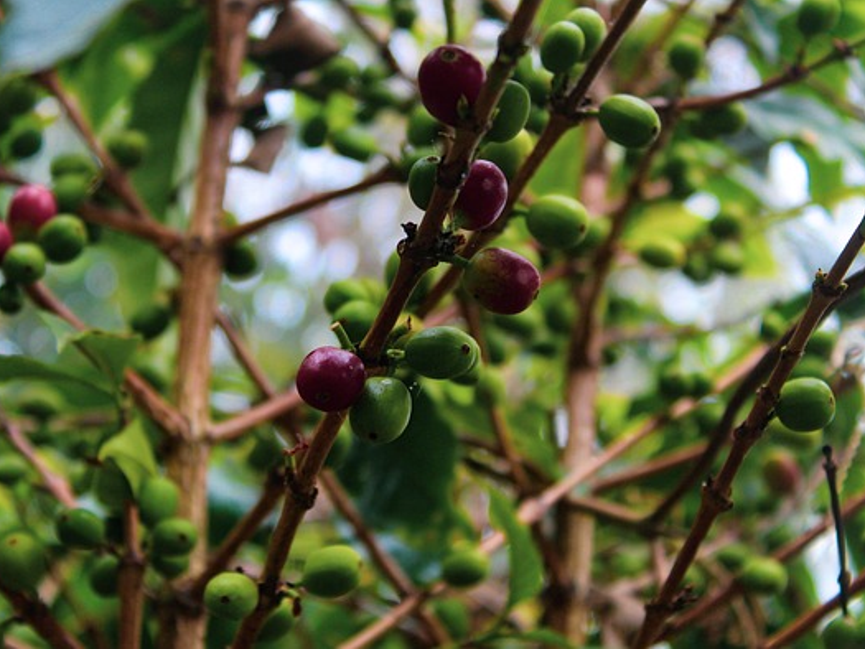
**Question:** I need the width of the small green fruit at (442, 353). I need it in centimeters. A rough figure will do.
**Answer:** About 1 centimeter across.

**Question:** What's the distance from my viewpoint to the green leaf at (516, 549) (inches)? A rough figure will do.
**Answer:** It's 18 inches away.

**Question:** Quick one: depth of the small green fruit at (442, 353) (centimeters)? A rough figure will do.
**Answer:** Roughly 33 centimeters.

